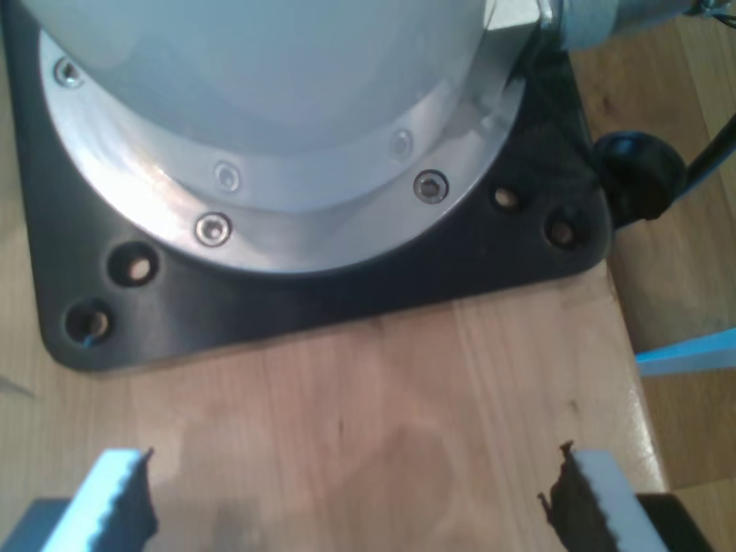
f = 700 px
Where along the depth axis is the point at (x=659, y=285), counting from the camera? Roughly is fine. -> 104 centimetres from the camera.
37 centimetres: is the point at (x=243, y=418) farther than that from the camera? (Y/N) -> N
I want to know how far the point at (x=400, y=314) is from the camera. Roughly is fine. -> Depth: 18 centimetres.
what's the gap in depth from the point at (x=154, y=74) to the point at (x=405, y=431)
Roughly is fine. -> It's 9 centimetres deeper.
